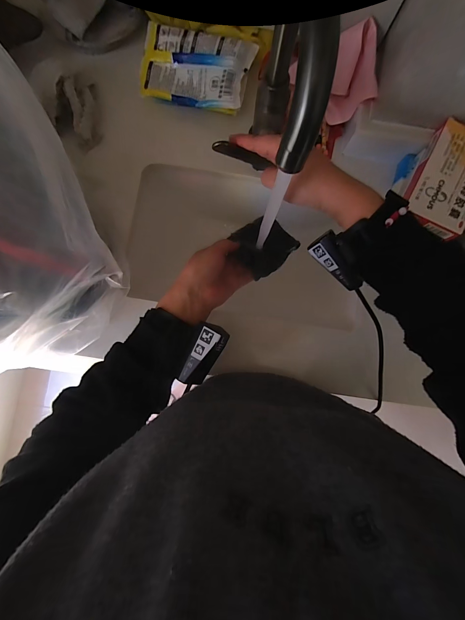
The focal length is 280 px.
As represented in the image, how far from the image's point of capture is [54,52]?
396 millimetres

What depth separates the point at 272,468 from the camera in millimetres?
193

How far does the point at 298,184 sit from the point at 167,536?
0.285m

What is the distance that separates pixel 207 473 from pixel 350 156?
0.448 meters

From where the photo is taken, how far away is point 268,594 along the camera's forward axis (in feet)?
0.418

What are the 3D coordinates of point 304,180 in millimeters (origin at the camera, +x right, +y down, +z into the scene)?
(68, -122, 268)

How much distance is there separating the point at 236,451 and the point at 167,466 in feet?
0.156

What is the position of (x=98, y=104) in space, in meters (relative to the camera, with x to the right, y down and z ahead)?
(-0.193, -0.296, 0.409)

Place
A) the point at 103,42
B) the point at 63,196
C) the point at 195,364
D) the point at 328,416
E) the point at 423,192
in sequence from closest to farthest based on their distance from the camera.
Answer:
the point at 63,196 < the point at 328,416 < the point at 195,364 < the point at 423,192 < the point at 103,42

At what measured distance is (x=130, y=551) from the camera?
0.465 feet

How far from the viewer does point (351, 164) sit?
0.427 m

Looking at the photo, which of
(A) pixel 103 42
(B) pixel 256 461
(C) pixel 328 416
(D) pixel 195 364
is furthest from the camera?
(A) pixel 103 42

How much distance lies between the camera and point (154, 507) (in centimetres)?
16.0

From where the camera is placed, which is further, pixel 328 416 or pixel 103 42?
pixel 103 42

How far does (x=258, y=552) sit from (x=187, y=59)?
533 millimetres

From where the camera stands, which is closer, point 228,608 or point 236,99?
point 228,608

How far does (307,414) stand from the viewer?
0.789 ft

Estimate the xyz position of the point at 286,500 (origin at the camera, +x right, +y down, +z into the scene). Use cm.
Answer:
(3.3, 11.8, 17.6)

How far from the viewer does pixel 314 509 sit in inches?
6.77

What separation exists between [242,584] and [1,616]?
0.336 ft

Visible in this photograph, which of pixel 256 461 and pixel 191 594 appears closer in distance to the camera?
pixel 191 594

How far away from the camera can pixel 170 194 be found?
0.438 m

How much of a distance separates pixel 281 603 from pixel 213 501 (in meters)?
0.055
